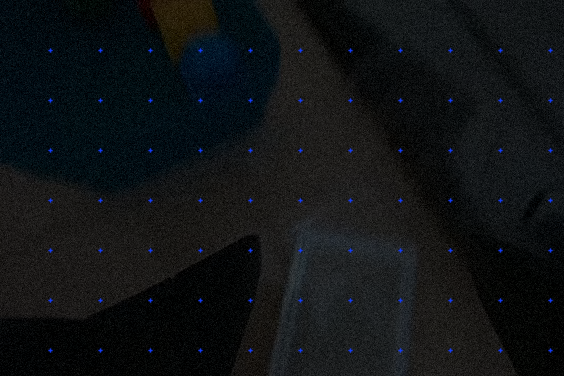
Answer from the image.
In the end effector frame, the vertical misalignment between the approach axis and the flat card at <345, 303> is 2.4 inches down.
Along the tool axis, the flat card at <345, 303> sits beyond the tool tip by 1.8 inches.
